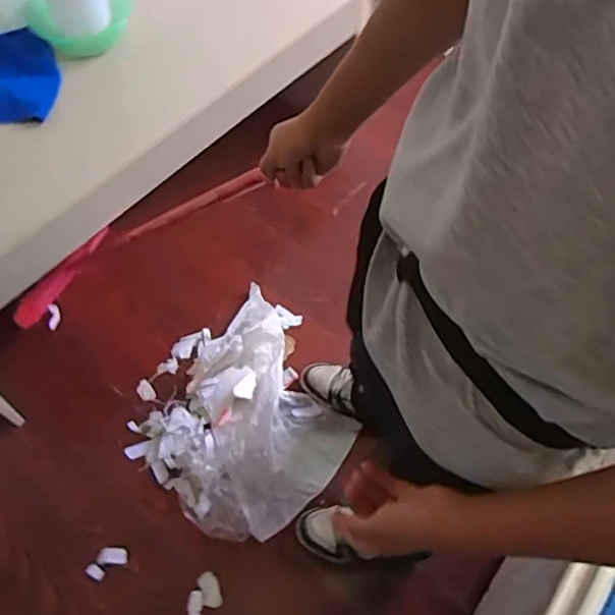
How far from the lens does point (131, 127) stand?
1073 millimetres

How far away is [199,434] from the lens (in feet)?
4.148

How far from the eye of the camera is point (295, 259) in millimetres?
1537

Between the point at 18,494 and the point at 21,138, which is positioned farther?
the point at 18,494

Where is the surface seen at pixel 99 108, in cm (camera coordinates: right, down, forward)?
(-40.0, -38.2, 109.7)

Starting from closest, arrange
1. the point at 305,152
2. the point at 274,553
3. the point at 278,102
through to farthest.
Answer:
the point at 305,152 < the point at 274,553 < the point at 278,102

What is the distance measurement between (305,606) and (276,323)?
618mm

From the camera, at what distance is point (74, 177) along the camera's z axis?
0.985 meters

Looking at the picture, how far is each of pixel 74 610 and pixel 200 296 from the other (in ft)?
2.455

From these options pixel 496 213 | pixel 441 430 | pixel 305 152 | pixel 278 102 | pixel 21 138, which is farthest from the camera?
pixel 278 102

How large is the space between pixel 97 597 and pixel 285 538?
1.283 feet

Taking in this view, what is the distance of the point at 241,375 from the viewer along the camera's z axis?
52.03 inches

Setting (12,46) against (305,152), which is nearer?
(305,152)

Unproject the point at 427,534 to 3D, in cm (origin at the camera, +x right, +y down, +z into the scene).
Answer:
(9.7, 18.4, 46.4)

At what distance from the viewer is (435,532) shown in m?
0.456

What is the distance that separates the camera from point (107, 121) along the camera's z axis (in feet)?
3.541

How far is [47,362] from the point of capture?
135.6cm

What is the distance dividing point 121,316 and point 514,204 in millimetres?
1305

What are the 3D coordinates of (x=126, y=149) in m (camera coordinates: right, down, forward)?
(-0.329, -0.288, 1.039)

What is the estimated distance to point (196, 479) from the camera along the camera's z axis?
121.8 centimetres

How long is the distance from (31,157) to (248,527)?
82.5cm

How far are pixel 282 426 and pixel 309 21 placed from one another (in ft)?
2.939

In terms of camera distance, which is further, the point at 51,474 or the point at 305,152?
the point at 51,474
